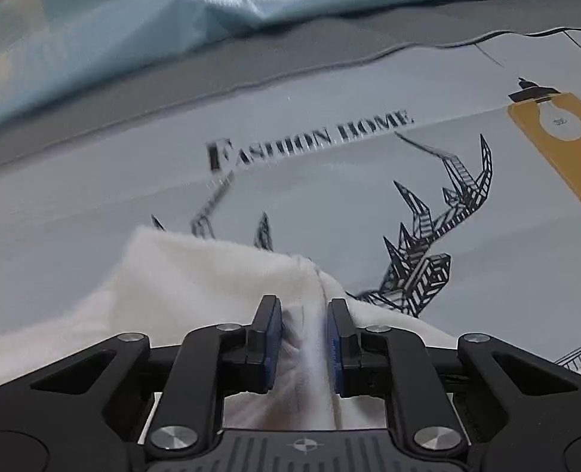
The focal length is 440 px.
Input: I'd like to know how much farther the spot at (38, 18) is than the spot at (417, 42) from where the camera is. Reply in plain English.
Output: 4.7 inches farther.
Input: What depth does the camera see the spot at (219, 38) at? Reply in plain English.
Output: Roughly 13.9 inches from the viewpoint.
Input: For this image, determine the depth of the spot at (141, 462). Reply in plain English.
Output: Maybe 2.2 inches.
Input: Could you check which is nearer to the camera, the spot at (434, 86) or the spot at (509, 362)? Reply in plain English.
Output: The spot at (509, 362), it seems.
Input: Could you work out the distance between the spot at (141, 462) and the spot at (509, 362)? Reply in plain English.
Output: I get 2.7 inches.
Input: What's the distance to the spot at (378, 96) from the camera position? Reply in plain English.
Output: About 10.4 inches.
